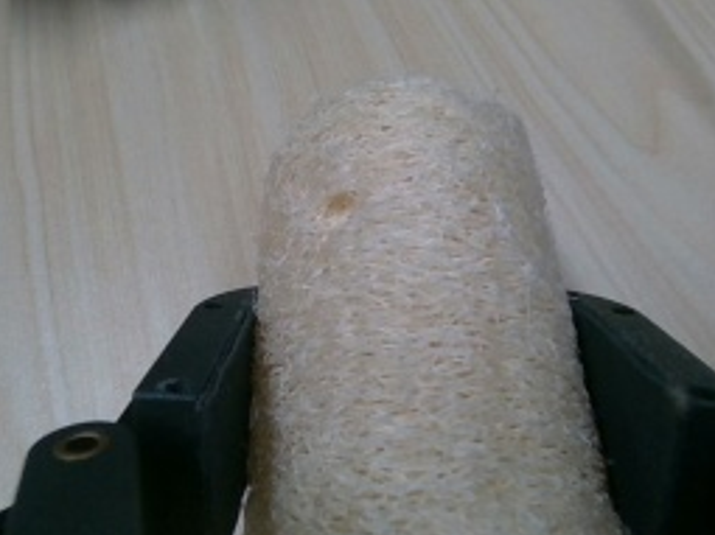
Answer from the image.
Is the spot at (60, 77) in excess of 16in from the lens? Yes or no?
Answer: No.
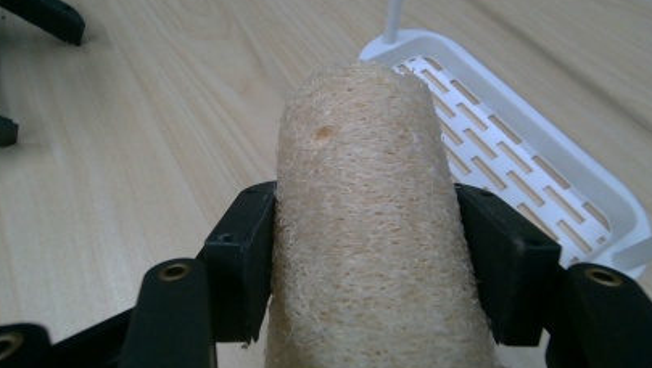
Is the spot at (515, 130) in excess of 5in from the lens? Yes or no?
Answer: Yes.
